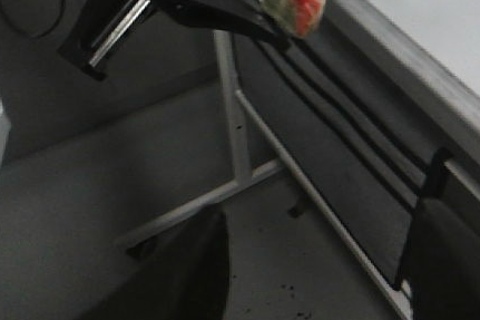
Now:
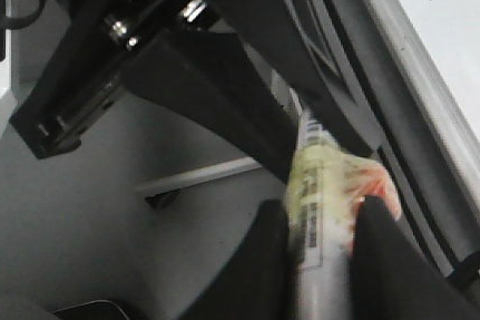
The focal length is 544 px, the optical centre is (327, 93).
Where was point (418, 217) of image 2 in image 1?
[384, 147]
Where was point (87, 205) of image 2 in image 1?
[66, 277]
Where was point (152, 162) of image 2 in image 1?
[122, 220]
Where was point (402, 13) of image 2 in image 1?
out of view
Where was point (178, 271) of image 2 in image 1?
hidden
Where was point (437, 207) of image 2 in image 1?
[396, 128]
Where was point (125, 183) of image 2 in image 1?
[100, 247]
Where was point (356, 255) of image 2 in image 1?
on the gripper
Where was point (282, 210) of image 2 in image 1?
on the gripper
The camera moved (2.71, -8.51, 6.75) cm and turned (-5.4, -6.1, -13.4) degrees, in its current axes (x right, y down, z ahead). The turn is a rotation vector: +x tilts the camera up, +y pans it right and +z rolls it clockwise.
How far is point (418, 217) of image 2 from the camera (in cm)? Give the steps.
Same point in image 1: (384, 147)
Lens distortion: small
With the camera's turn undone = (384, 147) rotated by (5.4, 6.1, 13.4) degrees = (434, 115)
Shift in y = 115 - 217 = -102 px
Pixels from centre = 115 - 93 = 22 px
Depth = (focal length * move down - pixels from centre * move ahead) / shift = (544 * (-8.51) - 22 * 6.75) / (-102) = (-4629.44 - 148.5) / (-102) = -4777.94 / (-102) = 46.8 cm
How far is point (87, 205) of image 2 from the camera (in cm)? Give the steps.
Same point in image 1: (66, 277)
Lens distortion: small
With the camera's turn undone = (66, 277) rotated by (5.4, 6.1, 13.4) degrees = (111, 161)
Shift in y = 161 - 205 = -44 px
Pixels from centre = 161 - 93 = 68 px
Depth = (focal length * move down - pixels from centre * move ahead) / shift = (544 * (-8.51) - 68 * 6.75) / (-44) = (-4629.44 - 459) / (-44) = -5088.44 / (-44) = 115.6 cm
